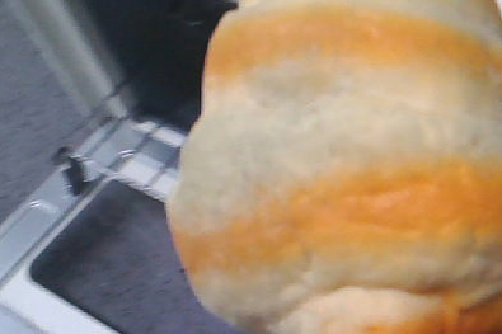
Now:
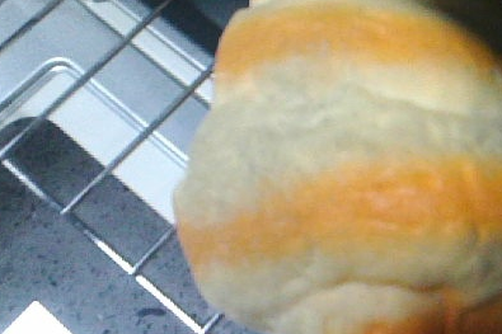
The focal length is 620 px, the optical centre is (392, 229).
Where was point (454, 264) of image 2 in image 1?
moved
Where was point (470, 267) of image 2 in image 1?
moved
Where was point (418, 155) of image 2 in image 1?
moved
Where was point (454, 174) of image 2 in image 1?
moved
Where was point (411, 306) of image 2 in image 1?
moved
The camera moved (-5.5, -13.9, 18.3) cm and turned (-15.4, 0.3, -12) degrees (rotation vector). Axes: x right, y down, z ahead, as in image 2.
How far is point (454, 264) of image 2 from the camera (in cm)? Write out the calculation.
Same point in image 1: it moved, so can't triangulate
Depth by eye ≈ 10.4 cm
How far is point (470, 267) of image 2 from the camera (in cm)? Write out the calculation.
Same point in image 1: it moved, so can't triangulate
Depth by eye ≈ 10.5 cm
